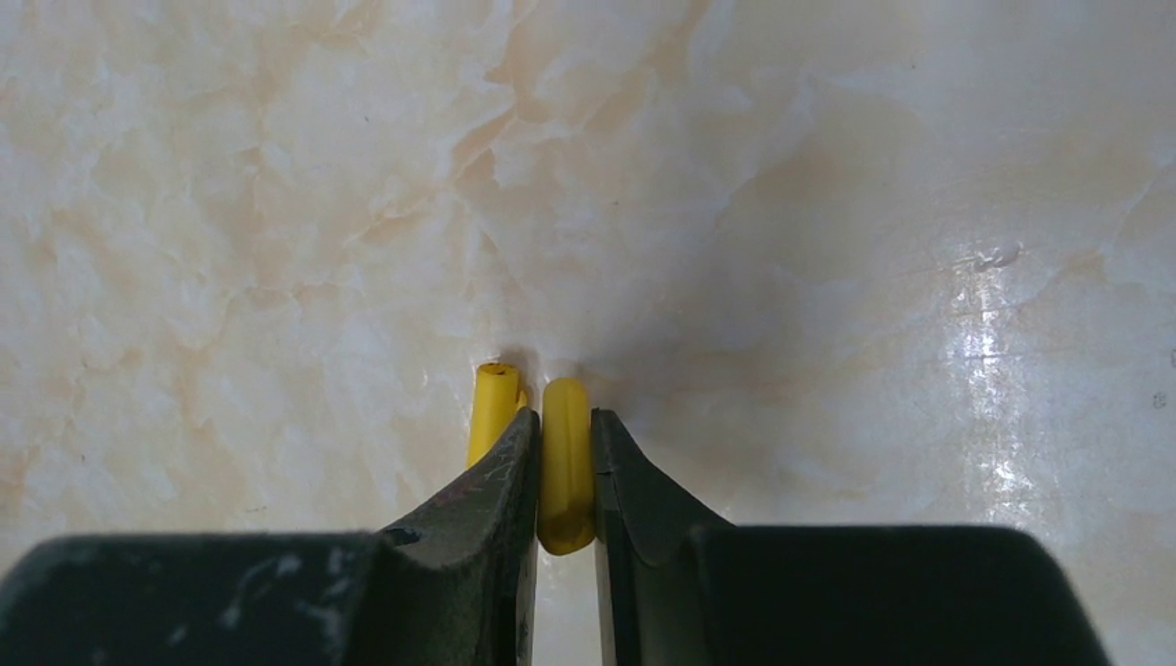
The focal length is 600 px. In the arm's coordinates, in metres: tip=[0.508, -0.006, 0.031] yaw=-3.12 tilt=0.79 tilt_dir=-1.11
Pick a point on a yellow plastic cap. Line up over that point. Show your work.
Yellow plastic cap: pixel (565, 527)
Going straight down, the gripper lands at: (585, 410)
Offset right in the image ≈ 0.014 m (as if seen from straight overhead; perspective puts the point's pixel left of the landing spot)
Offset up in the image ≈ -0.009 m
Image right, in the arm's axes = (cos(yaw), sin(yaw)) = (cos(-3.12), sin(-3.12)) = (-1.000, -0.022)
Image up, in the arm's axes = (-sin(yaw), cos(yaw)) = (0.022, -1.000)
Move = offset right · image right + offset up · image up = 0.014 · (-1.000, -0.022) + (-0.009) · (0.022, -1.000) = (-0.014, 0.009) m
Goal = tip + move = (0.508, -0.006) + (-0.014, 0.009) = (0.494, 0.003) m
Length of the move = √((-0.014)² + 0.009²) = 0.017 m
Lined up before moving (within 0.02 m)? 0.017 < 0.02, so yes
